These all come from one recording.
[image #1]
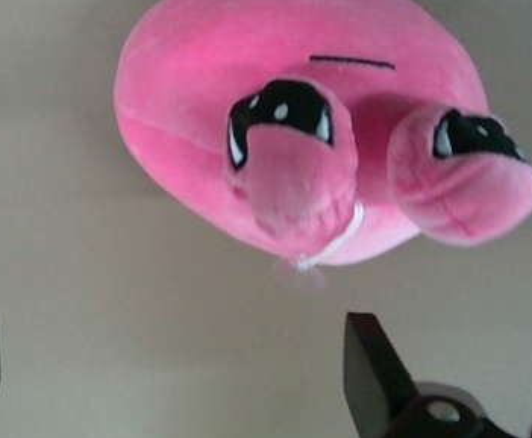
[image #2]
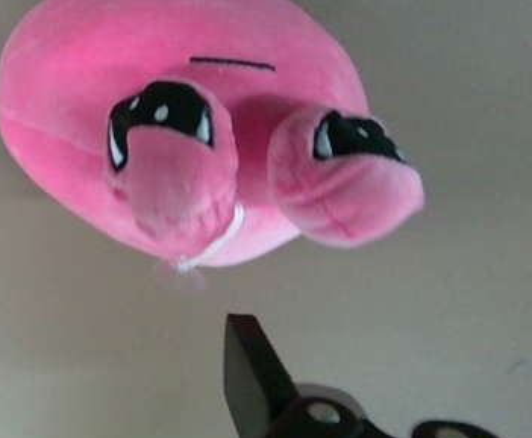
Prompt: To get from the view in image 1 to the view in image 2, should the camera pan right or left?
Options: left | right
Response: right

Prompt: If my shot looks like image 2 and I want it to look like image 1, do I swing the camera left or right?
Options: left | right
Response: left

